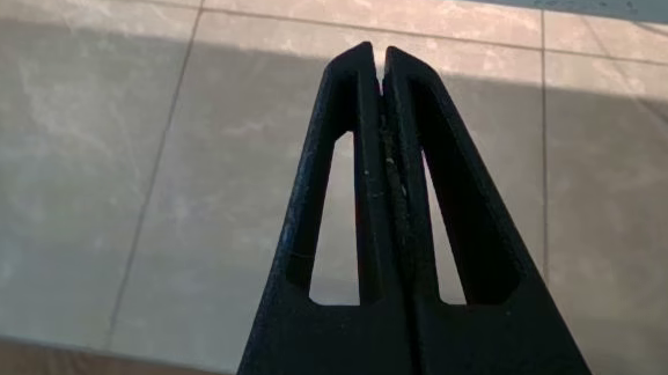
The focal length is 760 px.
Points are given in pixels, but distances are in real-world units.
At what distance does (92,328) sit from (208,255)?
0.206 meters

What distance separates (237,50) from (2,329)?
0.609m

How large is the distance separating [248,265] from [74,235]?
28.8cm

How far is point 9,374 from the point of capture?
1110 mm

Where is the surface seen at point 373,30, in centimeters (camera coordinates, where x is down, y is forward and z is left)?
(-29.2, 138.1, -6.9)

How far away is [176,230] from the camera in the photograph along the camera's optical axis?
1231 millimetres

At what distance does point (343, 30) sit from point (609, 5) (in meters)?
1.105

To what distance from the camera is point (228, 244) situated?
1.223 meters

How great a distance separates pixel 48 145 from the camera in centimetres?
129.2

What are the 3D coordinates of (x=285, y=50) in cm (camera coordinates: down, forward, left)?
(-25.4, 137.3, 9.3)

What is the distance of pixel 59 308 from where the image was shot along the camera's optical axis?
1173 millimetres

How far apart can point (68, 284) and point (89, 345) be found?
10.6 centimetres

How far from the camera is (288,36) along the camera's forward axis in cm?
138.6

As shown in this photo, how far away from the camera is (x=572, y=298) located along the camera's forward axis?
117.5cm

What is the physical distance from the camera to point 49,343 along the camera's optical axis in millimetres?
1150

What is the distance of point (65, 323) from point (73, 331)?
19mm

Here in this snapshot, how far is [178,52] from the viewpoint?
1370mm

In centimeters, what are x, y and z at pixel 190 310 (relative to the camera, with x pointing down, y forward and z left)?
(18.6, 117.4, 22.3)
